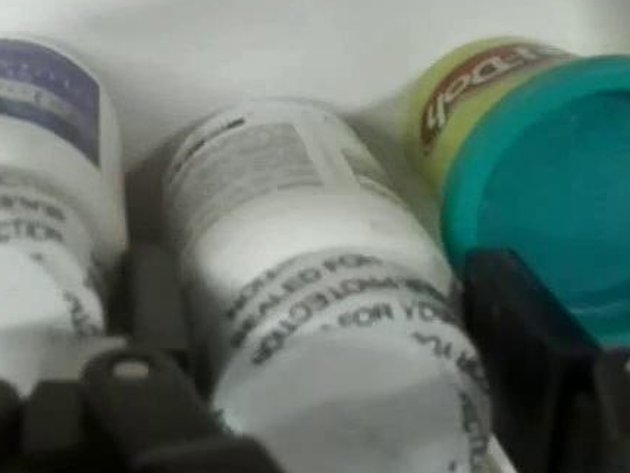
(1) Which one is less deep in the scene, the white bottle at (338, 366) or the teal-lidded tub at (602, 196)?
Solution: The white bottle is closer.
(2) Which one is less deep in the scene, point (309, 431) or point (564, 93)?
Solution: Point (309, 431) is closer.
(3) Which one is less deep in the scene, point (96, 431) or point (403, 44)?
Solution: Point (96, 431) is closer.
